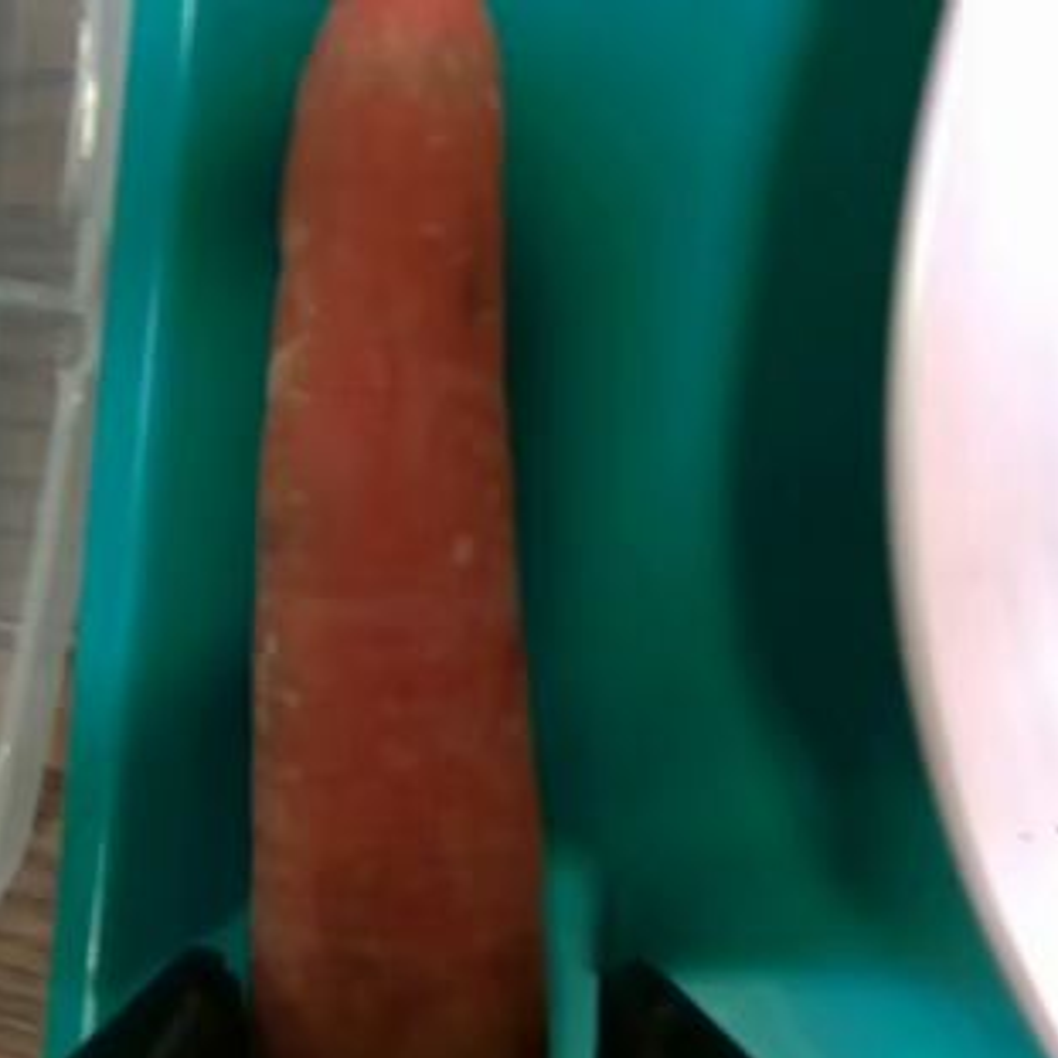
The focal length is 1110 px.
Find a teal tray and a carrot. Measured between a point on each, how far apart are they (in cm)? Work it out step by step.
Teal tray: at (709, 113), depth ≈ 8.4 cm
Carrot: at (399, 974), depth ≈ 7.7 cm
Offset in the image plane ≈ 6.7 cm
Depth offset = 8.4 - 7.7 = 0.7 cm
Distance = sqrt(offset in the image plane^2 + depth offset^2) = sqrt(6.7^2 + 0.7^2) = 6.7 cm
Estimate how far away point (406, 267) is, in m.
0.078
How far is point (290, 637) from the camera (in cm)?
8.0
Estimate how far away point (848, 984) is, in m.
0.101
